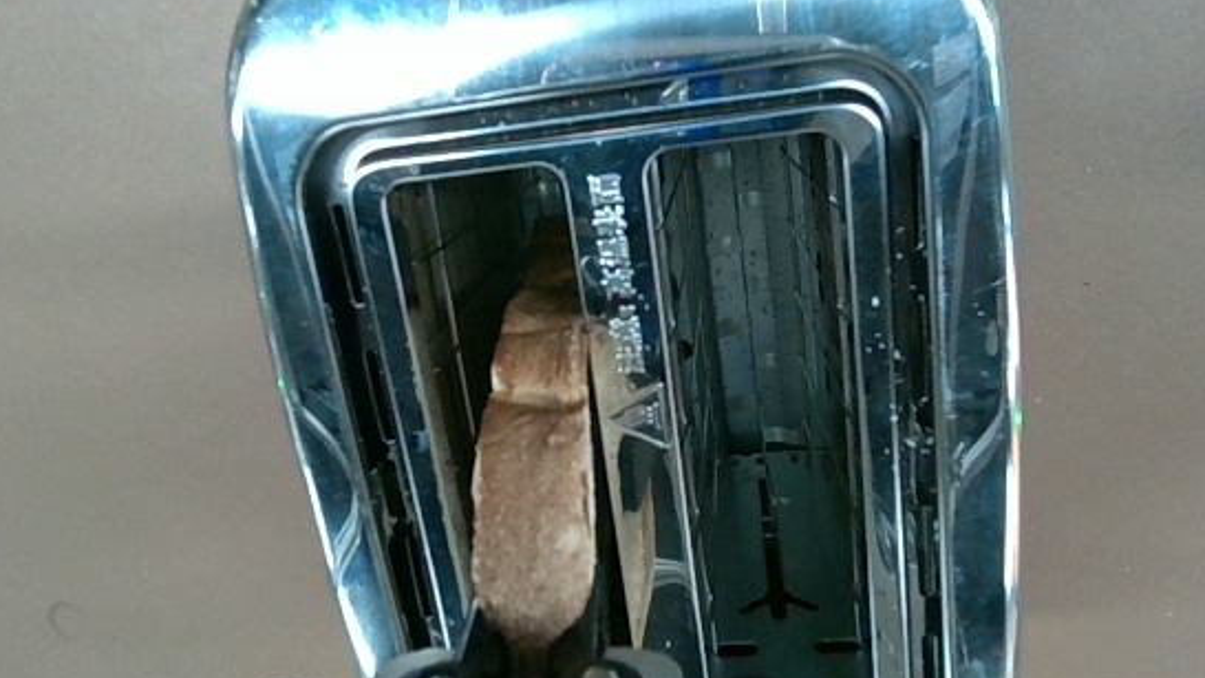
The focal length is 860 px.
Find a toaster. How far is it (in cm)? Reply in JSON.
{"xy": [694, 56], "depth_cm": 15.2}
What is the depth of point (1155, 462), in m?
0.352
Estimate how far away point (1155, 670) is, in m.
0.379
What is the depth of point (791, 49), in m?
0.150
